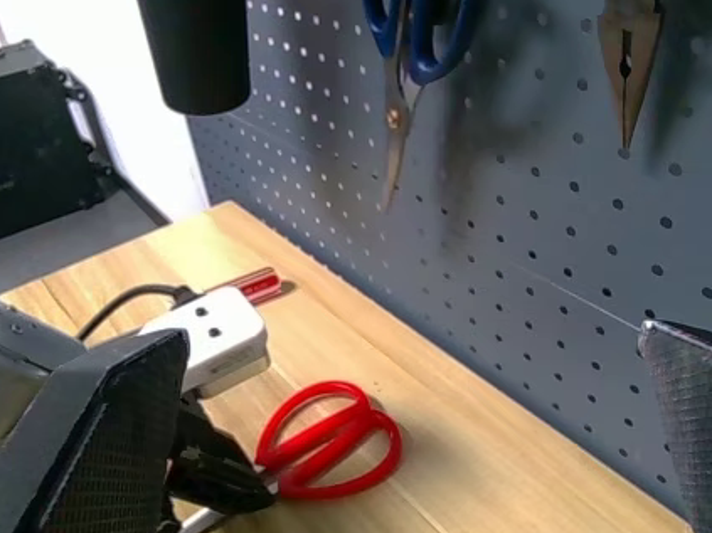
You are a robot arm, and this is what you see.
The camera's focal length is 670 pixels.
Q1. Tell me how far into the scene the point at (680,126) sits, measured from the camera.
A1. From the viewpoint of this photo, the point at (680,126) is 26.8 cm away.

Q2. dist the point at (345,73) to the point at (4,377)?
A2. Measured point to point, the point at (345,73) and the point at (4,377) are 29.6 cm apart.

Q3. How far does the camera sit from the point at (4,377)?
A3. Relative to the camera, the point at (4,377) sits at a depth of 27.0 cm.

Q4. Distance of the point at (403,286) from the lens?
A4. The distance from the camera to the point at (403,286) is 54.0 cm.

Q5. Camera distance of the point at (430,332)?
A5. The depth of the point at (430,332) is 50.2 cm.

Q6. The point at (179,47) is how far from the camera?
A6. From where the picture was taken, the point at (179,47) is about 43.3 cm away.

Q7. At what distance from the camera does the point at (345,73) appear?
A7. The distance from the camera to the point at (345,73) comes out to 46.1 cm.

